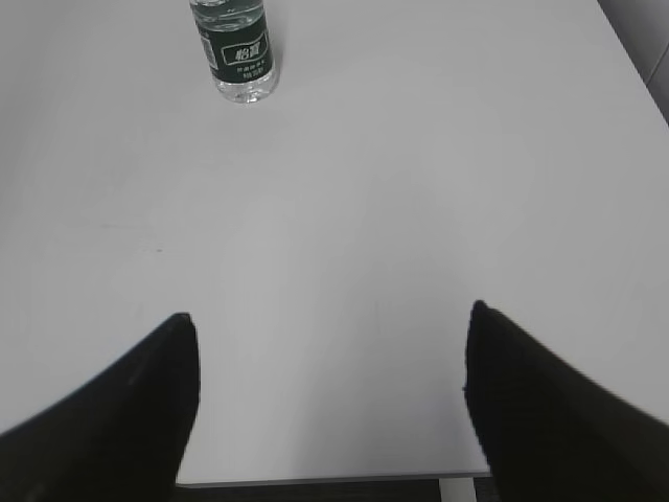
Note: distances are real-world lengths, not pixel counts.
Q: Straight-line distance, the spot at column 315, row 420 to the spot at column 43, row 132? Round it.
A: About 36 centimeters.
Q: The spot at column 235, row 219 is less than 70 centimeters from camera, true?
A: Yes
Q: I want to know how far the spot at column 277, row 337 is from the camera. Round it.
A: It's roughly 35 centimeters from the lens.
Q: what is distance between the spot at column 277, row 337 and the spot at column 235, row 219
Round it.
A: Roughly 11 centimeters in a straight line.
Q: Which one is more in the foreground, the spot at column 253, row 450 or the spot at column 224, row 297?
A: Looks like the spot at column 253, row 450.
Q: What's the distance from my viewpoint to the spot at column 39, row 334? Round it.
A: The camera is 36 centimeters from the spot at column 39, row 334.
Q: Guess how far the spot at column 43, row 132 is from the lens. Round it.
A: It's roughly 48 centimeters from the lens.
